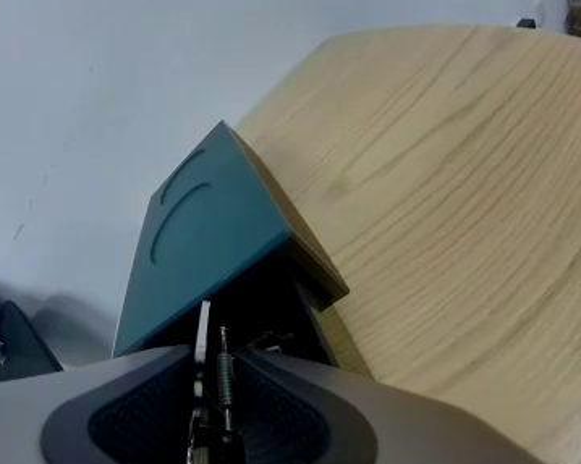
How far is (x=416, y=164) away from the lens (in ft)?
0.60

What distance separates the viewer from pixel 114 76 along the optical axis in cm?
33.7

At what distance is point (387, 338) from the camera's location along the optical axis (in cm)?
12.9

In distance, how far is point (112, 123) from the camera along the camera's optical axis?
380mm

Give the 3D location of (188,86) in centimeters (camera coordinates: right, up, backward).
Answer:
(-18.2, 28.8, -40.6)

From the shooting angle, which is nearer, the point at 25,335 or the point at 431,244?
the point at 431,244

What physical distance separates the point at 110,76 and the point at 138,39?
89 mm

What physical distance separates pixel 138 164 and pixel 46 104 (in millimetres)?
240

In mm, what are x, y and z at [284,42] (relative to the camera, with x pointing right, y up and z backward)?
(8, 377, -430)

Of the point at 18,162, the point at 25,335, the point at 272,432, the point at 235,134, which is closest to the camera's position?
the point at 272,432

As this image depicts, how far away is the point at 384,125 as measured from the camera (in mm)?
223

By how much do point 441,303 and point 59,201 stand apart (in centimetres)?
67.8

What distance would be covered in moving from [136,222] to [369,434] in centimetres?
59.9

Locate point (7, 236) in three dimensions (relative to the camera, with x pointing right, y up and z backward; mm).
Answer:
(-737, -9, -372)

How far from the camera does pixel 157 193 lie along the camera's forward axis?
11.25 inches

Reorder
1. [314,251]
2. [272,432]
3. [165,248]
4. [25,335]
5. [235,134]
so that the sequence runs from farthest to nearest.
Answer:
1. [25,335]
2. [235,134]
3. [165,248]
4. [314,251]
5. [272,432]

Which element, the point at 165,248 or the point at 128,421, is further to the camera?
the point at 165,248

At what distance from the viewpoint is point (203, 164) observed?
23.6 centimetres

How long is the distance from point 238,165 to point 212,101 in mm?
350

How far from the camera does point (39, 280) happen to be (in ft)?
1.54

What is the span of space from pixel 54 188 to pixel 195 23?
472 mm

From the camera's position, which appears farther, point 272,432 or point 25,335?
point 25,335

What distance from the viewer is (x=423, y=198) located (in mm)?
164
